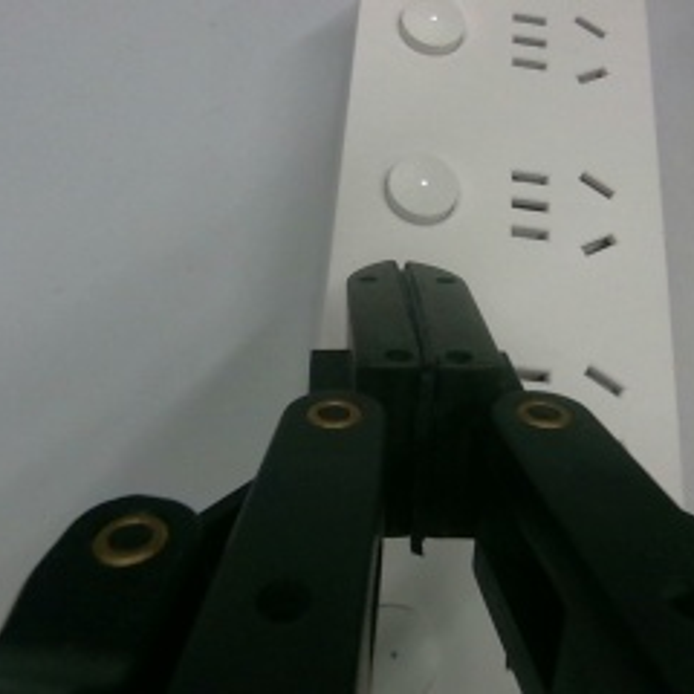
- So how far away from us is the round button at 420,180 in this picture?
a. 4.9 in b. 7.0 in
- a
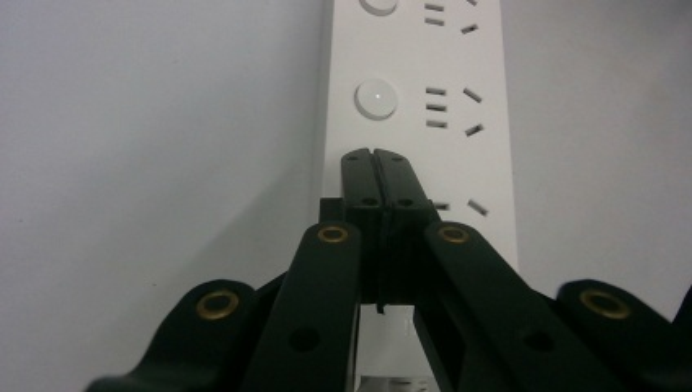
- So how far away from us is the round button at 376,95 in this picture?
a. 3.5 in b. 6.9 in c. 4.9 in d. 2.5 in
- c
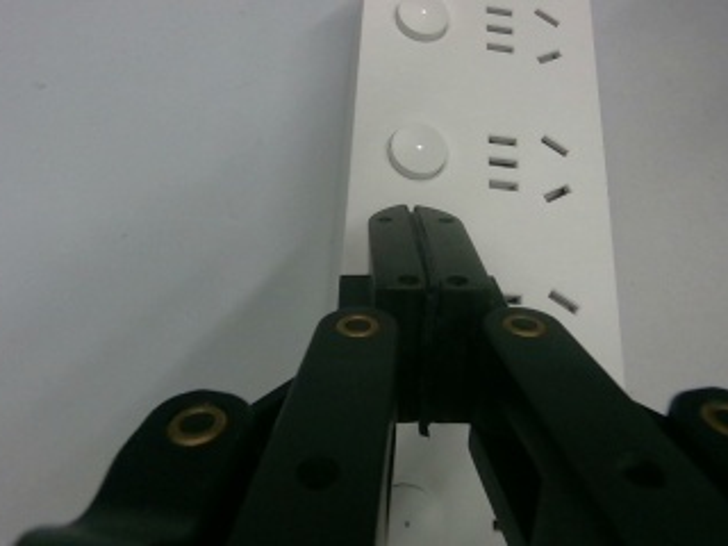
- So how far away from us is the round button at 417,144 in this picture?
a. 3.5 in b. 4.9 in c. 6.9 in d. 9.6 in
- b
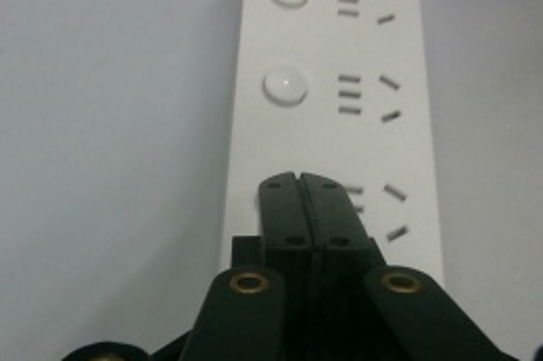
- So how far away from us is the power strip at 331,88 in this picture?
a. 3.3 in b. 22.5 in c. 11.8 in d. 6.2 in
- d
